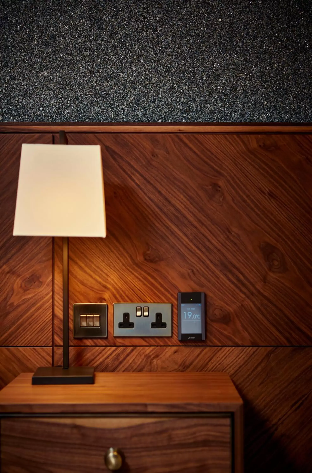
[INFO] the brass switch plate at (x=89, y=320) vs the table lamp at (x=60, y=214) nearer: table lamp
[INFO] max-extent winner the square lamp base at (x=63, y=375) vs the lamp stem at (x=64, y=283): lamp stem
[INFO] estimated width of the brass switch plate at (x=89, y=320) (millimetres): 87
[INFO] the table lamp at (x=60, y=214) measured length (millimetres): 557
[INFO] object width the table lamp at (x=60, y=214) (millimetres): 198
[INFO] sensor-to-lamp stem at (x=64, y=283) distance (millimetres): 1089
